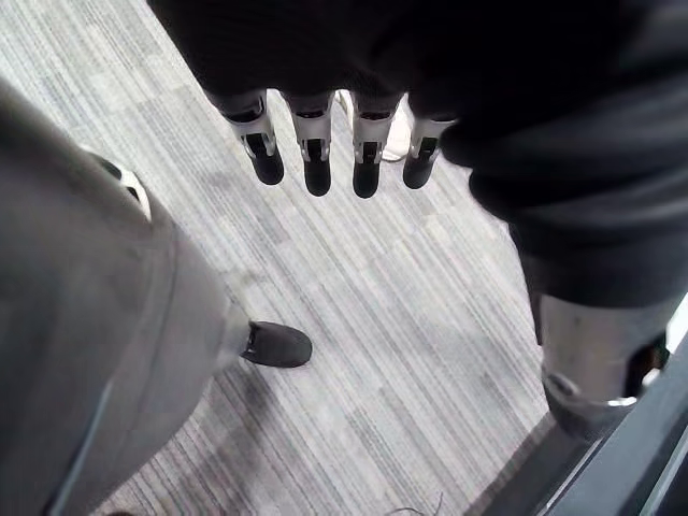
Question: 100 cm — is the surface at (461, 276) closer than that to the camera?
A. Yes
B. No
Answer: A

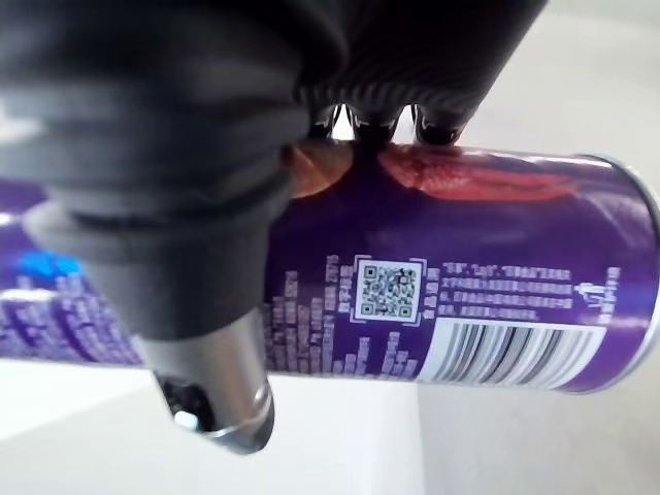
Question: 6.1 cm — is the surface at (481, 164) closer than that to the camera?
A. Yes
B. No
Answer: B

